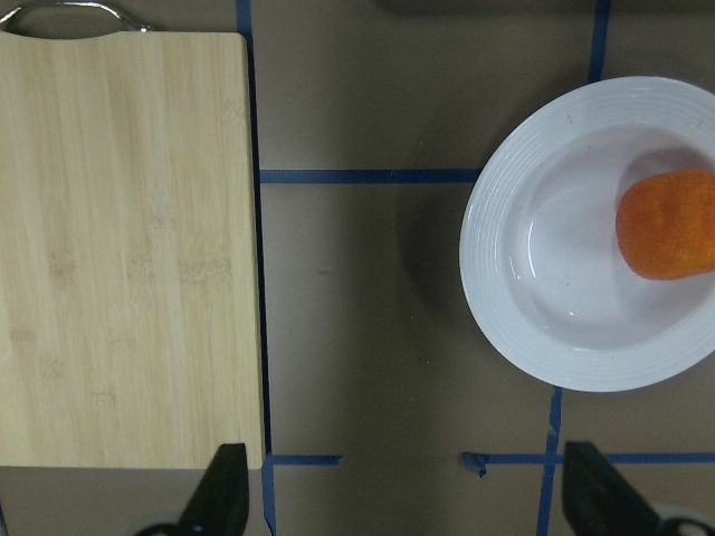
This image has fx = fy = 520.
Input: With respect to the gripper, is the white round plate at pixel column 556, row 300 located on the left or on the right? Answer in JSON.
Output: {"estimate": "right"}
Input: How much should the hand move up or down, in its own frame, to line up with the white round plate, in mm? A rough figure will do. Answer in JSON. Count down as positive.
Output: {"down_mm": -8}
Input: How much more forward travel do the fingers need to be level with the white round plate, in mm? A rough figure will do. Answer in JSON.
Output: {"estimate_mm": 235}
